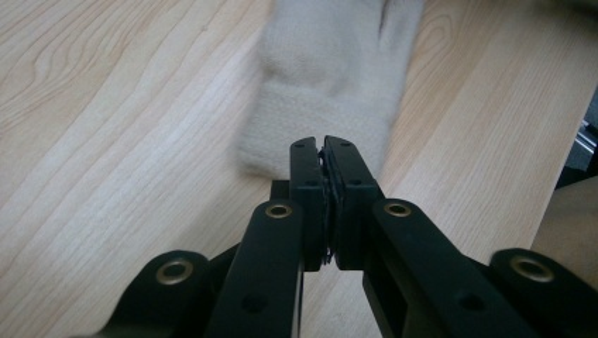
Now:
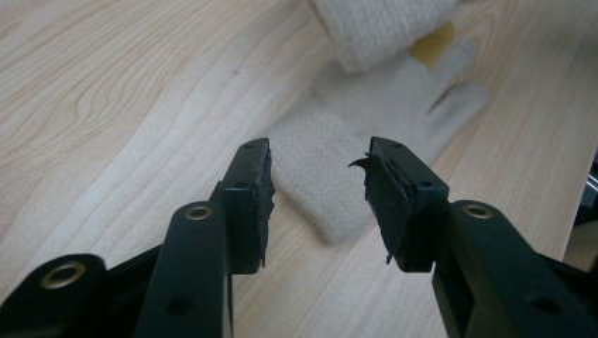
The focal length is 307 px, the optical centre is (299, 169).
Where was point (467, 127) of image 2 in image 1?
[451, 84]
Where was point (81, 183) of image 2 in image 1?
[41, 146]
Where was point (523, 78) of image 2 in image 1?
[516, 31]
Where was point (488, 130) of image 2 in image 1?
[474, 87]
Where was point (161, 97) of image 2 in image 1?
[124, 56]
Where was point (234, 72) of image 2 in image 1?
[203, 28]
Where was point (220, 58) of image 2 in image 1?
[188, 13]
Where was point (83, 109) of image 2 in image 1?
[41, 69]
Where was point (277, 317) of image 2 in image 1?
hidden
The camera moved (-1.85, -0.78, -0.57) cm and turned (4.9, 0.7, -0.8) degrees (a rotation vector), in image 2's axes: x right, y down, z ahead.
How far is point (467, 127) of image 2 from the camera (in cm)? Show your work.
Match in image 1: (451, 84)
Lens distortion: small
With the camera's turn undone = (451, 84) rotated by (-4.9, -0.7, 0.8) degrees = (444, 114)
Disparity in x = 444 - 467 = -23 px
Pixels from centre = 444 - 299 = 145 px
Depth = (focal length * move right - pixels from centre * move ahead) / disparity = (307 * (-1.85) - 145 * (-0.57)) / (-23) = (-567.95 - (-82.65)) / (-23) = -485.3 / (-23) = 21.1 cm
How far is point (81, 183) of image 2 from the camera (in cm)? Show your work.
Match in image 1: (41, 146)
Lens distortion: small
With the camera's turn undone = (41, 146) rotated by (-4.9, -0.7, 0.8) degrees = (36, 169)
Disparity in x = 36 - 81 = -45 px
Pixels from centre = 36 - 299 = -263 px
Depth = (focal length * move right - pixels from centre * move ahead) / disparity = (307 * (-1.85) - (-263) * (-0.57)) / (-45) = (-567.95 - 149.91) / (-45) = -717.86 / (-45) = 16.0 cm
